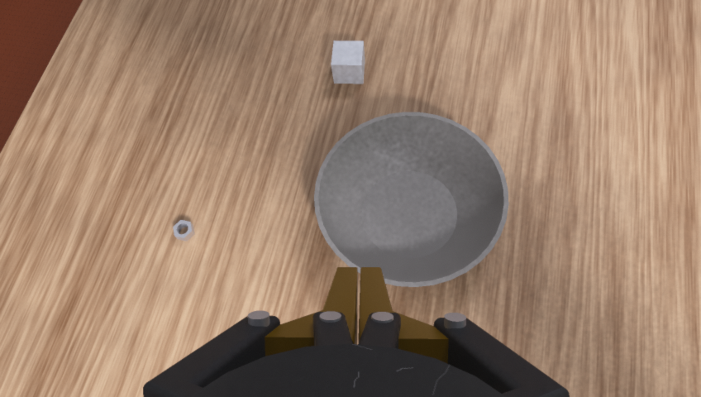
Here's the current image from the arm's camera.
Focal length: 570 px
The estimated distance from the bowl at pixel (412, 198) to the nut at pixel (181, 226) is 16.7 cm.
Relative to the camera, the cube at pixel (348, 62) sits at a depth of 43.7 cm.
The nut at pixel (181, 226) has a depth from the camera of 41.1 cm.
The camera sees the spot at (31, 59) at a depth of 143.8 cm.
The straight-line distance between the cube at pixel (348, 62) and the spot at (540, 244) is 19.5 cm.
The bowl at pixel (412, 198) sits 40.6 cm from the camera.
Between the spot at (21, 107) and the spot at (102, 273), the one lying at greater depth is the spot at (21, 107).
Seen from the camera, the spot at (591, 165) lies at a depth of 41.1 cm.
